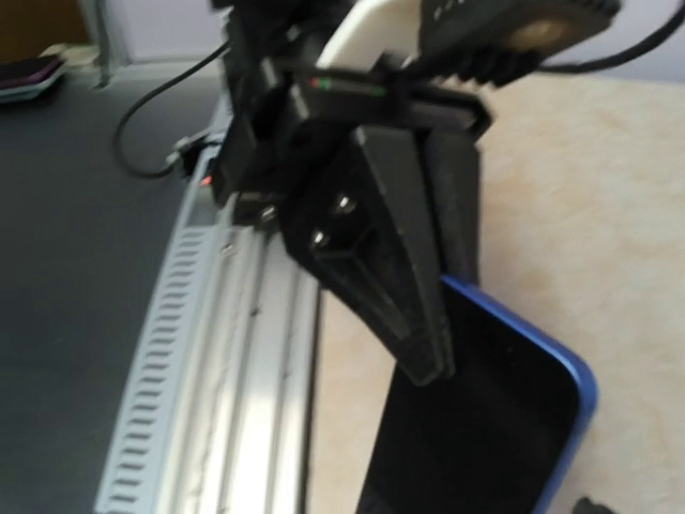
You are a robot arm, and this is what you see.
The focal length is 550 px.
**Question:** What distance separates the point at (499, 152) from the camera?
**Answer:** About 522 millimetres.

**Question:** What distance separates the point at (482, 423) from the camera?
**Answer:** About 151 millimetres.

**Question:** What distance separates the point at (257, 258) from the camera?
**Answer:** About 444 millimetres.

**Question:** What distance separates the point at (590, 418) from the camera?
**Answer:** About 126 millimetres.

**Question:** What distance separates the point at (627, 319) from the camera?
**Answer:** About 389 millimetres.

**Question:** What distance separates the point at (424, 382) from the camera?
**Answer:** About 166 millimetres.

